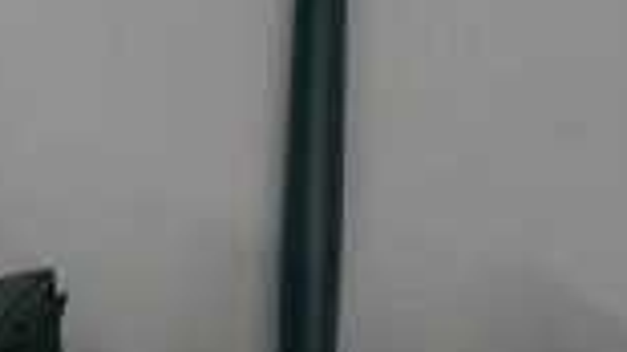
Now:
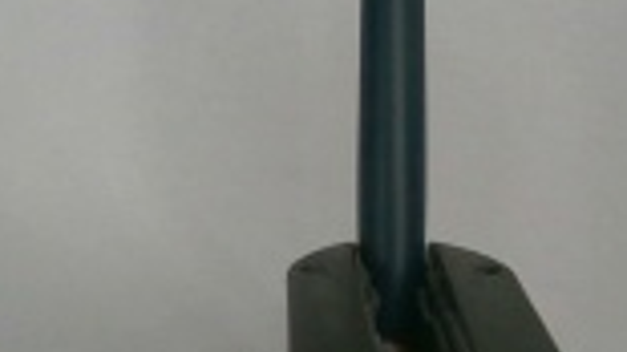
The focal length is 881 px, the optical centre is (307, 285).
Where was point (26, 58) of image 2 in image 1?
out of view
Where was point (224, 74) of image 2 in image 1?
out of view
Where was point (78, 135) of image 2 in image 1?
out of view
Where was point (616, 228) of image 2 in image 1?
[403, 81]
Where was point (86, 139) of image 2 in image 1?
out of view
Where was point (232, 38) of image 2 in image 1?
out of view
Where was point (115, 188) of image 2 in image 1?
out of view
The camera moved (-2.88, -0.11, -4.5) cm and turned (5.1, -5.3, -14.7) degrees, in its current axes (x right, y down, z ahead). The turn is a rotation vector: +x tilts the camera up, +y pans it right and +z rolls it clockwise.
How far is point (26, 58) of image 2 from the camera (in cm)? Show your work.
In image 1: out of view, so can't triangulate
Depth ≈ 17.8 cm
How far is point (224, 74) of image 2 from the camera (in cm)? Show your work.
In image 1: out of view, so can't triangulate
Depth ≈ 17.5 cm
